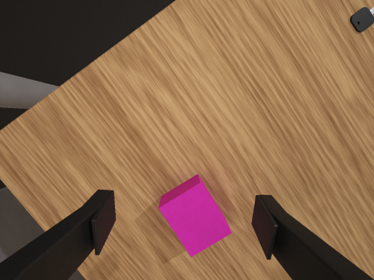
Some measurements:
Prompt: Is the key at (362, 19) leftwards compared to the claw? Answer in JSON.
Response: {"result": false}

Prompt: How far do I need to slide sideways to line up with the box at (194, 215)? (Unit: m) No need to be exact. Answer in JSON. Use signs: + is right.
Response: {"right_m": 0.01}

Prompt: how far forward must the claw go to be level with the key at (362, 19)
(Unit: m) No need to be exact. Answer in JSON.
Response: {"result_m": 0.19}

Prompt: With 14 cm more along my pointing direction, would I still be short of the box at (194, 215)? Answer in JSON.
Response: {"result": false}

